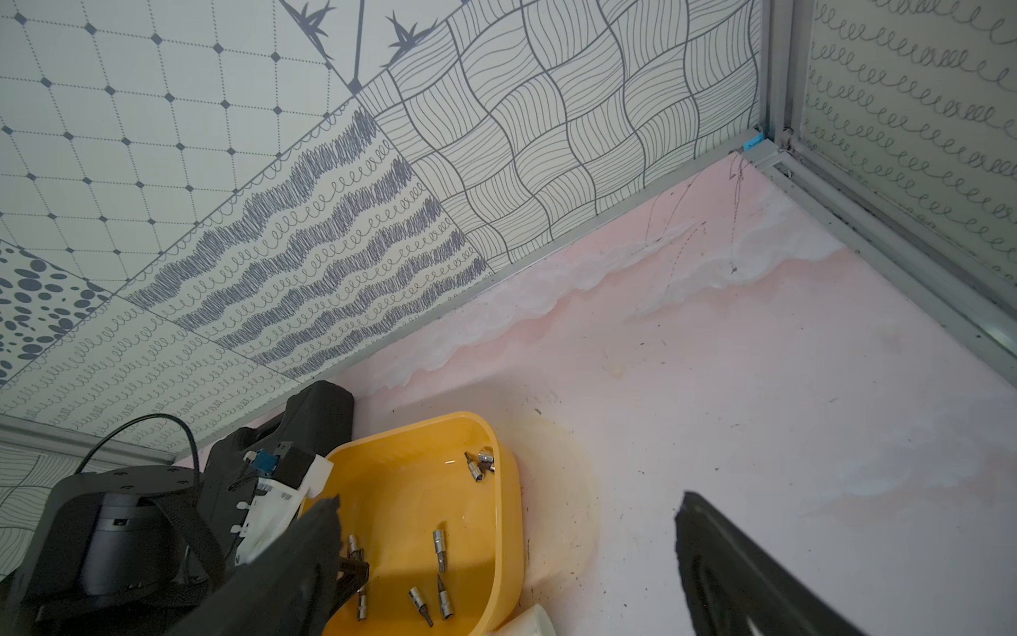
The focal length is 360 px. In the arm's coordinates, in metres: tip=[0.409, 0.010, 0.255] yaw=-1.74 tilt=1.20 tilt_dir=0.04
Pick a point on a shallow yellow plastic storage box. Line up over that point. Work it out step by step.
Shallow yellow plastic storage box: at (400, 480)
Going straight down, the gripper lands at: (662, 585)
Gap right in the picture ≈ -0.261 m
Gap up in the picture ≈ 0.096 m
Picture right, in the arm's axes = (cos(yaw), sin(yaw)) = (cos(-1.74), sin(-1.74)) = (-0.168, -0.986)
Picture up, in the arm's axes = (-sin(yaw), cos(yaw)) = (0.986, -0.168)
Move = gap right · picture right + gap up · picture up = -0.261 · (-0.168, -0.986) + 0.096 · (0.986, -0.168) = (0.139, 0.241) m
Goal = tip + move = (0.409, 0.010) + (0.139, 0.241) = (0.548, 0.251) m
Distance to move = √(0.139² + 0.241²) = 0.278 m
Already lined up (within 0.02 m)? 0.278 ≥ 0.02, so no
